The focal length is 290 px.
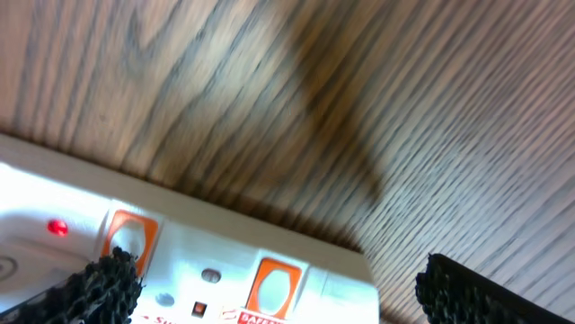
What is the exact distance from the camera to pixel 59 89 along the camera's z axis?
107mm

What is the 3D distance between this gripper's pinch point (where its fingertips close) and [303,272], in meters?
0.016

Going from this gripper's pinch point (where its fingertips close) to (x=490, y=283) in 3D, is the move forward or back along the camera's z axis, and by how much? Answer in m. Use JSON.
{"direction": "back", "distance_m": 0.024}

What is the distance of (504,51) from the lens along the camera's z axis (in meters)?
0.098

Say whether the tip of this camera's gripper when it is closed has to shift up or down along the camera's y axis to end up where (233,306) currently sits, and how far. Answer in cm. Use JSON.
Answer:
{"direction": "down", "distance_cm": 1.9}

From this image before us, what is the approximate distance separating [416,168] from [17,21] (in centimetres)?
15.3

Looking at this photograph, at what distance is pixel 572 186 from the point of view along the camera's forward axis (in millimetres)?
115

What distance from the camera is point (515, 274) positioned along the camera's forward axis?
132 millimetres

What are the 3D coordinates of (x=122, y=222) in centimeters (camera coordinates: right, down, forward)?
(-5.7, 2.2, 10.1)

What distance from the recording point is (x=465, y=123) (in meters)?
0.107

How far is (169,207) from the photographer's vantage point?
10.8cm

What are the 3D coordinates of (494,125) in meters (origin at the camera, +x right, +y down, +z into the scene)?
(0.078, -0.013, 0.107)

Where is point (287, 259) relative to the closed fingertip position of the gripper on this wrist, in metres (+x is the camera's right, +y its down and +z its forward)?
(0.001, 0.002, 0.012)

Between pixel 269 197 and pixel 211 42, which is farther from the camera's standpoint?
pixel 269 197

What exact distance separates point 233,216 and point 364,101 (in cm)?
6.7

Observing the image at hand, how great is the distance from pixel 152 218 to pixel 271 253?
44mm

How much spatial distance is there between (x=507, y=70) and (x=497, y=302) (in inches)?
3.10

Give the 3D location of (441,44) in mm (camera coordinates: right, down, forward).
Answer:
(53, -39, 98)

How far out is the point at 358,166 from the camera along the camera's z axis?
0.375ft

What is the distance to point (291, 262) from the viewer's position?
10.7 cm

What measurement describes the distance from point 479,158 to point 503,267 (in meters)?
0.057

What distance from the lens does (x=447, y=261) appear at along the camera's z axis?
8.5 cm

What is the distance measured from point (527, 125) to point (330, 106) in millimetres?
74
